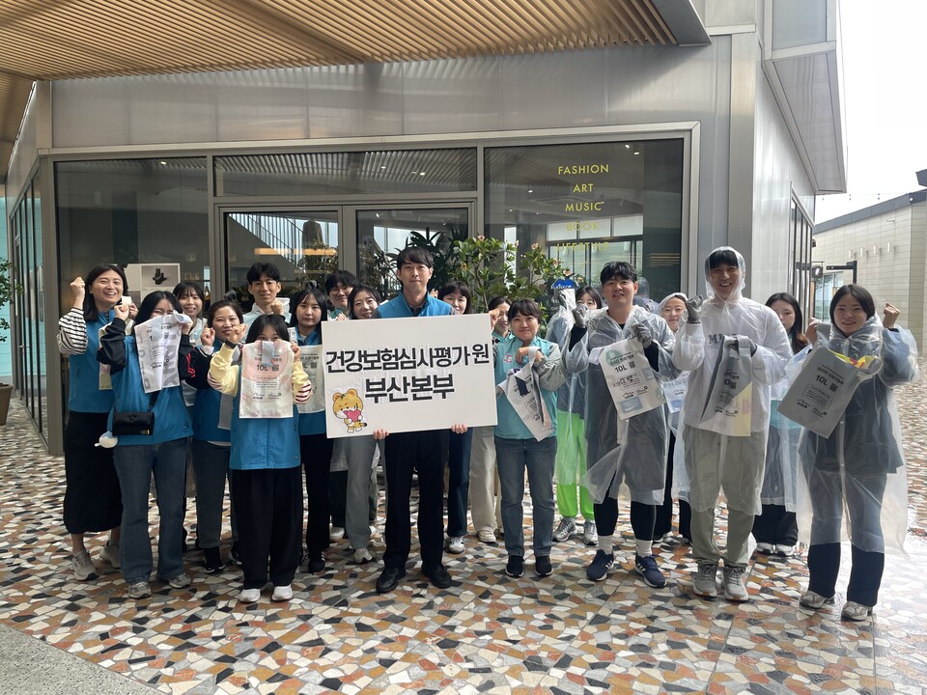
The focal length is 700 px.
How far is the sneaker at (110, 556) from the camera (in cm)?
401.0
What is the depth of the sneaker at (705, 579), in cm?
364.4
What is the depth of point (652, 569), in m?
3.762
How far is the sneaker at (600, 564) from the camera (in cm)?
399.8
